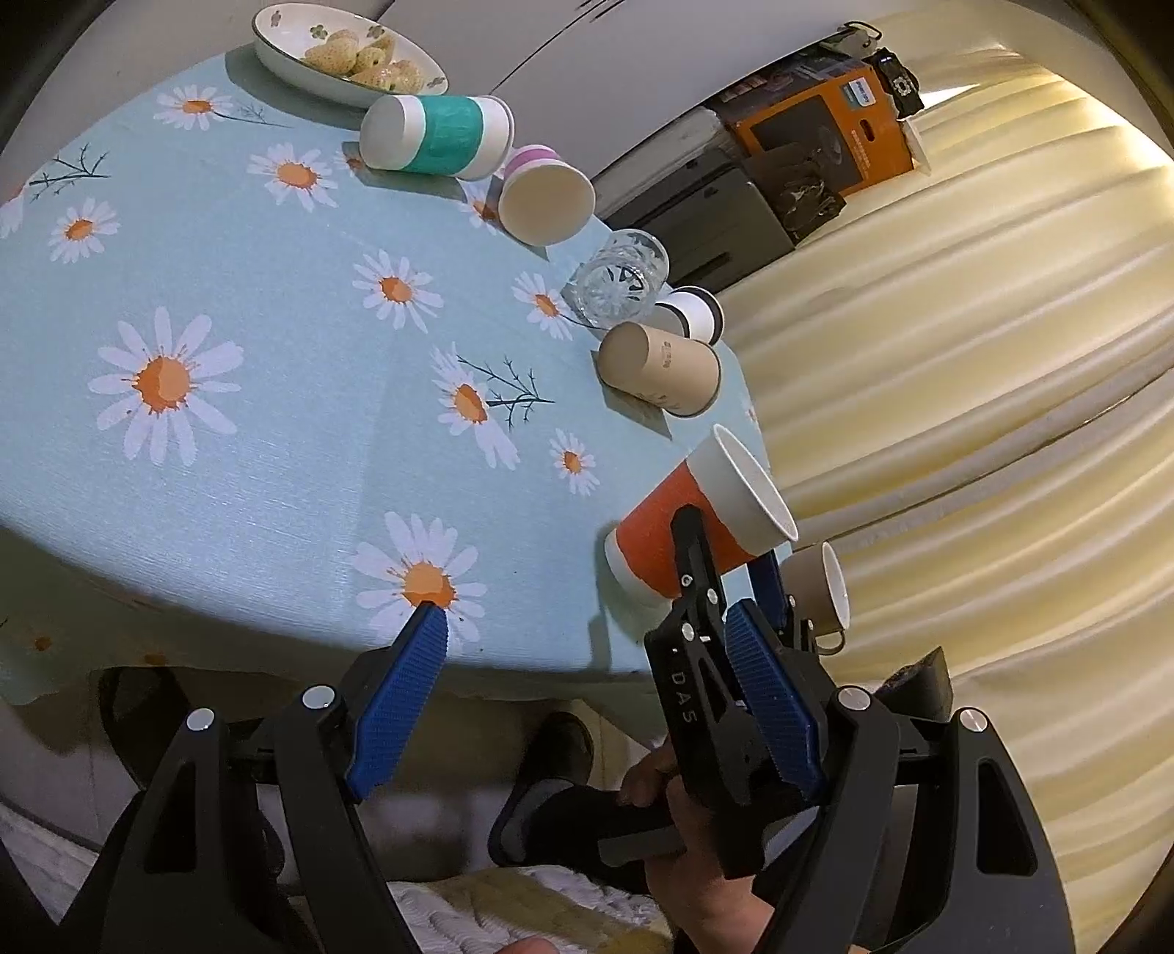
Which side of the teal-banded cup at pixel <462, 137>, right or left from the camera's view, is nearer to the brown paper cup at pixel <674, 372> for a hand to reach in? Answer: right
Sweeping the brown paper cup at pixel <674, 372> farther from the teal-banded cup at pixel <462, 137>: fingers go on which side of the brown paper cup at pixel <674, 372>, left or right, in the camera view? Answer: left
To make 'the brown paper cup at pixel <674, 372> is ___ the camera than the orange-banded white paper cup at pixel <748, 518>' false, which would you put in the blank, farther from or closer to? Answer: closer to
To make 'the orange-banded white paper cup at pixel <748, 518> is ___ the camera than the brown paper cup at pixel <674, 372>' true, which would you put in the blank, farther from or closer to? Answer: closer to
